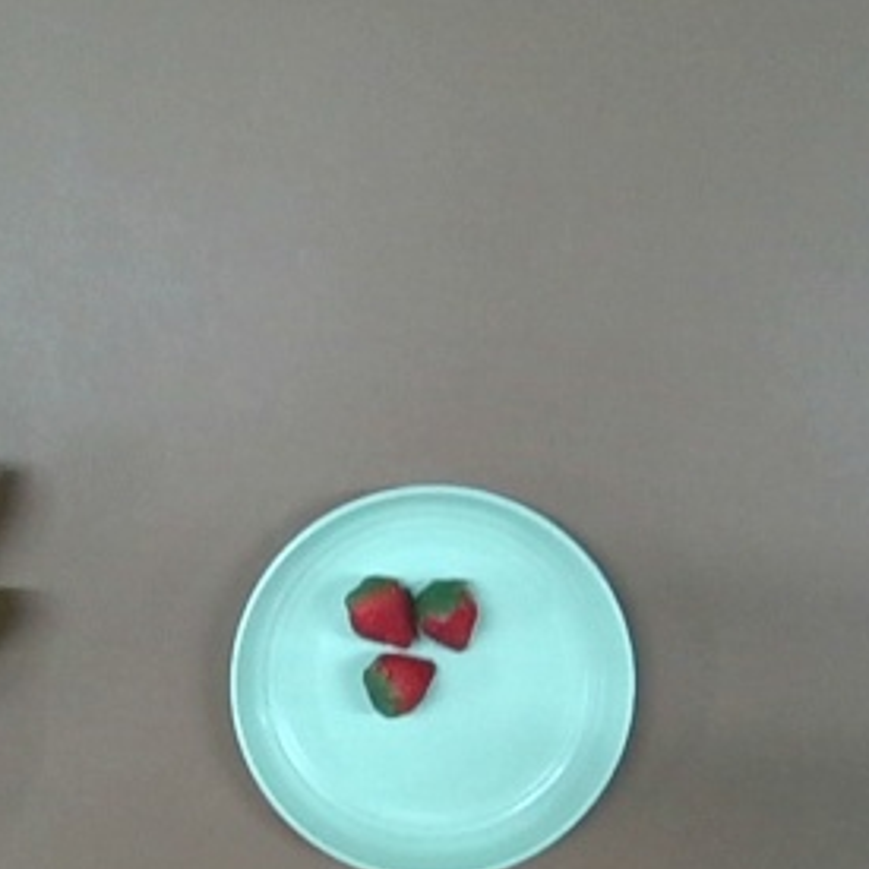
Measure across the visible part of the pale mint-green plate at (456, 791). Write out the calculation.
Physical size: about 19.9 cm
Edge pixels: (232, 684), (633, 684)
Apparent size = 633 - 232 = 401 px
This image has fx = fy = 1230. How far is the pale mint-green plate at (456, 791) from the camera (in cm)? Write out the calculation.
Distance = focal length * physical size / apparent size = 1230 * 19.9 / 401 = 61.0 cm
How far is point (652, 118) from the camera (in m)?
0.58
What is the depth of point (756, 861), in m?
0.64
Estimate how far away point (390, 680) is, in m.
0.59
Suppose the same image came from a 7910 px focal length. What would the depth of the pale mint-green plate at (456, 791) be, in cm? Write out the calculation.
Distance = focal length * physical size / apparent size = 7910 * 19.9 / 401 = 392.5 cm
